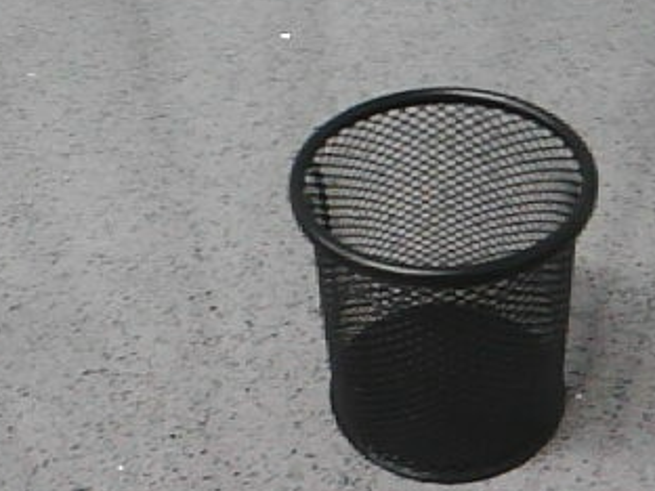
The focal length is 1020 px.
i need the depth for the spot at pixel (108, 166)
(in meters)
0.481 meters.

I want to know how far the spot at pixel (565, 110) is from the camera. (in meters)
0.487 meters.

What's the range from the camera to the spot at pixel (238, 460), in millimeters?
346 millimeters.

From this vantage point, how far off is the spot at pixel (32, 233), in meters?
0.448 meters.

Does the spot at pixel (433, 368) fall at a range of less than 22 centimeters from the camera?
No.

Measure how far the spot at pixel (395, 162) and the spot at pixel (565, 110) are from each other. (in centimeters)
17.4 centimeters.

